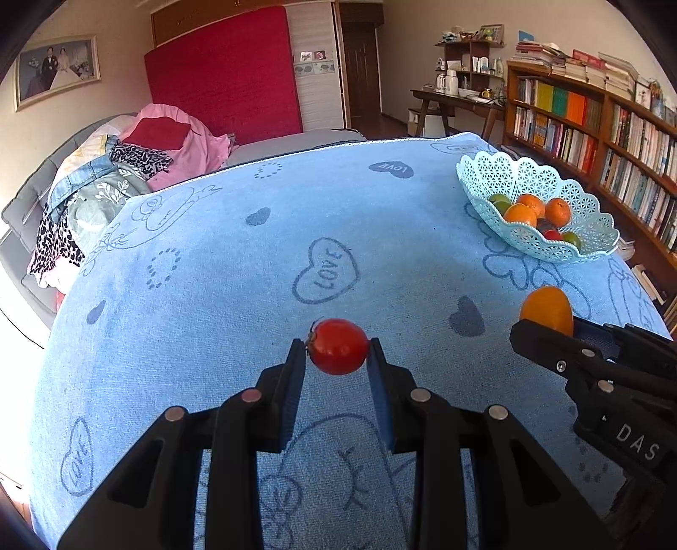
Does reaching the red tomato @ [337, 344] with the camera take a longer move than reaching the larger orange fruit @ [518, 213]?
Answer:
no
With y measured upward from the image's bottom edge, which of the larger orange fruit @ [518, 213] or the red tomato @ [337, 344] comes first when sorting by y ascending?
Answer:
the red tomato
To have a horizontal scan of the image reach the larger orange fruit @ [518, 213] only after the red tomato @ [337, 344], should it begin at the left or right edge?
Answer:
left
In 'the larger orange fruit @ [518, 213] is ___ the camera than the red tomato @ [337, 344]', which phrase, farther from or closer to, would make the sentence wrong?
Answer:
closer to
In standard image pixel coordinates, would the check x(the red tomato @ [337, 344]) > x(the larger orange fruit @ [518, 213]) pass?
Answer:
no
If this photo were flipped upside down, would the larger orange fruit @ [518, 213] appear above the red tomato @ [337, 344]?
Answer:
no
